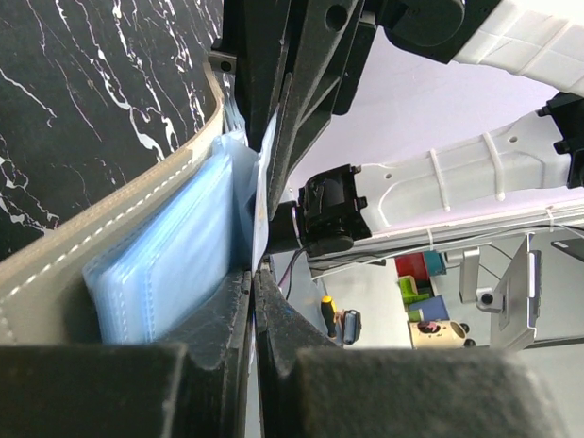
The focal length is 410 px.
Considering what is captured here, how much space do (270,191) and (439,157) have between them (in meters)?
0.318

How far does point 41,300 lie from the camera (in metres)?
0.076

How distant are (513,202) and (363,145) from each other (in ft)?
1.016

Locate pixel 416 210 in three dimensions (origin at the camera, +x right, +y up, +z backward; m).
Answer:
(0.131, 0.008, -0.446)

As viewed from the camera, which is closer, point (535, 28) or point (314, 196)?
point (535, 28)

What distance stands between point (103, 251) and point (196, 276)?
27 mm

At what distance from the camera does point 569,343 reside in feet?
8.857

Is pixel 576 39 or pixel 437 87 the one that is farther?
pixel 437 87

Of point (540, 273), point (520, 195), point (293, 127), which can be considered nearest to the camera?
point (293, 127)

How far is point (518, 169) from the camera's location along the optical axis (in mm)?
402

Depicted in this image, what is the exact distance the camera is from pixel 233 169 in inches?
5.30

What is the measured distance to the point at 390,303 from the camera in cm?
285.5

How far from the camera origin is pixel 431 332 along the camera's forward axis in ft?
9.786

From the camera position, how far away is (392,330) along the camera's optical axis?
2.803m

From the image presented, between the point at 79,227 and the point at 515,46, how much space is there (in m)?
0.302

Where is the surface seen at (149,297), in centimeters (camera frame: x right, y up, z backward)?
(-3.1, -1.7, -8.6)

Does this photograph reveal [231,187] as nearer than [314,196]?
Yes

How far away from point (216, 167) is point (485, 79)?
0.662 m

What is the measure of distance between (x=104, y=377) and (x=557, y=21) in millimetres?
332

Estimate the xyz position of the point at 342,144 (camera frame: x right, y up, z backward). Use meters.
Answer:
(0.089, 0.135, -0.754)

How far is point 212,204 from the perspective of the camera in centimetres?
11.9

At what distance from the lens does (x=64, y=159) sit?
8.88 inches

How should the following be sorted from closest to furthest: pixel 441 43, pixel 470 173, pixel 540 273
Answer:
1. pixel 441 43
2. pixel 470 173
3. pixel 540 273
